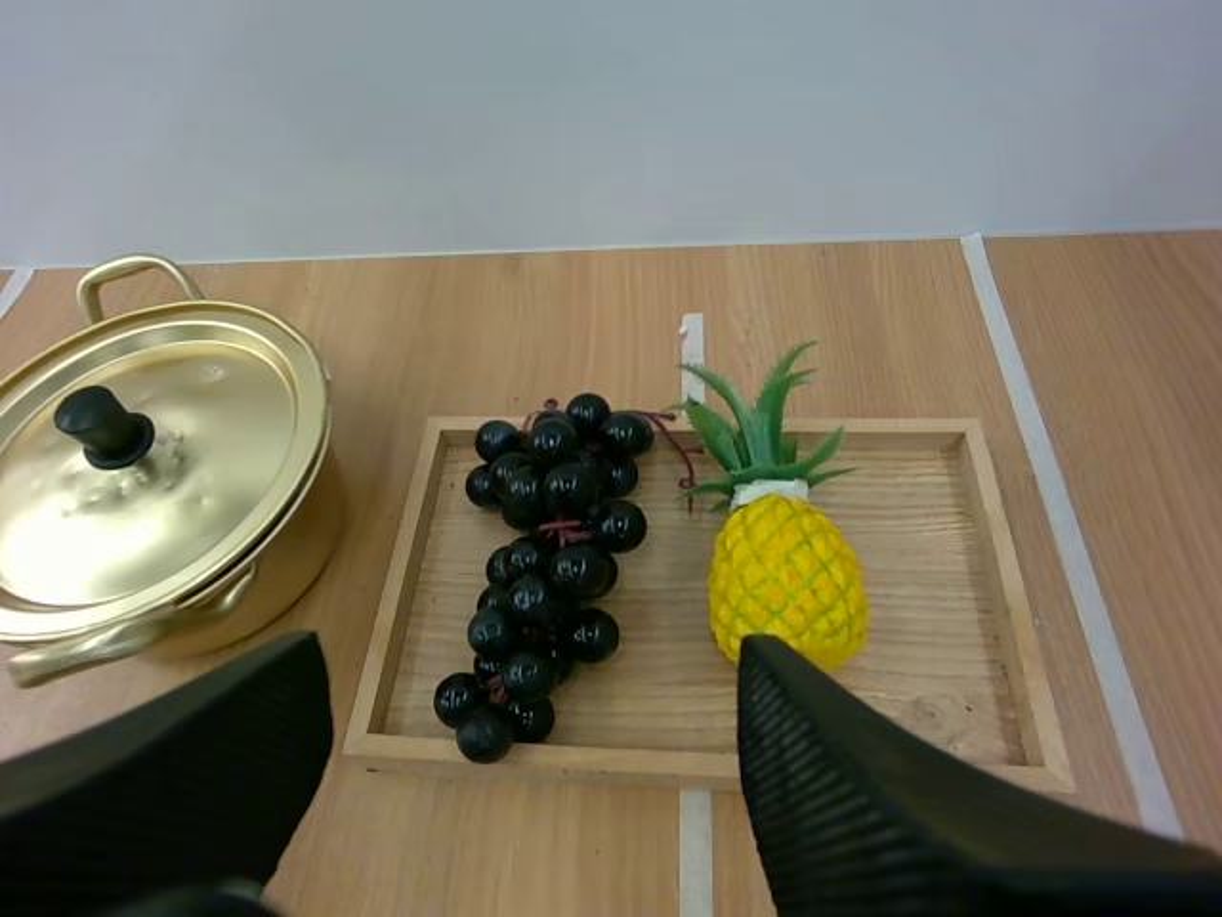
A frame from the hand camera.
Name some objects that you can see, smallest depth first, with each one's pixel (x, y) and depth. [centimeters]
1. yellow toy pineapple: [781, 568], 25.6 cm
2. black grape bunch: [564, 480], 28.2 cm
3. gold metal pot: [170, 486], 29.1 cm
4. wooden tray: [951, 654], 29.2 cm

